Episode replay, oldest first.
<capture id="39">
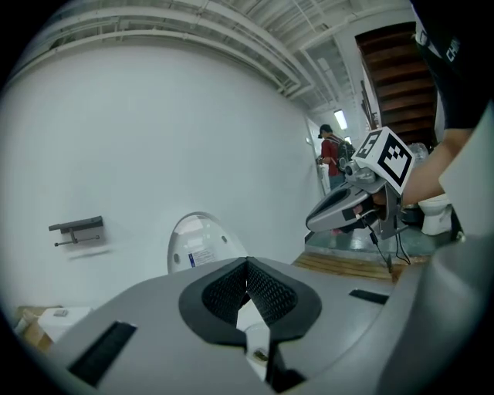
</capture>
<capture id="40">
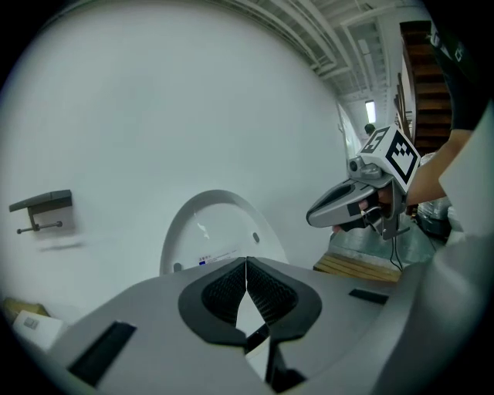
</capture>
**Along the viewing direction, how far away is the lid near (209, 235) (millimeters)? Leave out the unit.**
321

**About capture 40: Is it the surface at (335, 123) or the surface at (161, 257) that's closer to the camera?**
surface at (161, 257)

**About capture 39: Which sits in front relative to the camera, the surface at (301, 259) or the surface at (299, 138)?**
surface at (301, 259)

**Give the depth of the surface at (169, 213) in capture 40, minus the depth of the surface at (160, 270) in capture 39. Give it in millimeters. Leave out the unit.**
-148

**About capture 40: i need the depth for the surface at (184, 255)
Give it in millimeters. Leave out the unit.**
267

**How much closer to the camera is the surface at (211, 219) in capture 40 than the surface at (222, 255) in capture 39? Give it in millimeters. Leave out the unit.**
266

